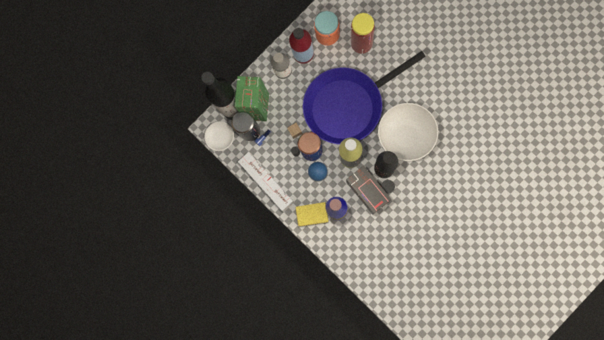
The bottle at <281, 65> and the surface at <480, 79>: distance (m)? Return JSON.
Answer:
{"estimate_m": 0.61}
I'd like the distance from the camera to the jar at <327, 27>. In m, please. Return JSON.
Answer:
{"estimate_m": 1.51}
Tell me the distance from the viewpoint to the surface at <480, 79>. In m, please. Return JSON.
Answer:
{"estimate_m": 1.54}
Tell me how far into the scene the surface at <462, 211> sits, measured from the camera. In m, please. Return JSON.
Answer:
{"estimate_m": 1.48}
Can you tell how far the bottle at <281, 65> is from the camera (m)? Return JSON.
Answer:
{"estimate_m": 1.51}
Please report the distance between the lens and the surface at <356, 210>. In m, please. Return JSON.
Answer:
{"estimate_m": 1.51}
